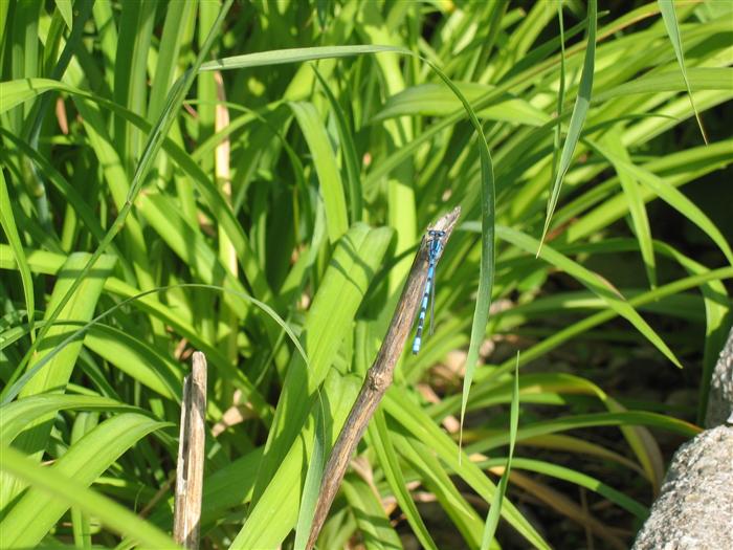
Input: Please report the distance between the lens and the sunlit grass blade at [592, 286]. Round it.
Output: About 0.48 meters from the camera.
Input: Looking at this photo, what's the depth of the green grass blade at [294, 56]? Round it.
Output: Somewhere near 0.38 meters.
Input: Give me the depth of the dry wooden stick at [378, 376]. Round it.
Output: 0.37 meters or so.
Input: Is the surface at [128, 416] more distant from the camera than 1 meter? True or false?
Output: False
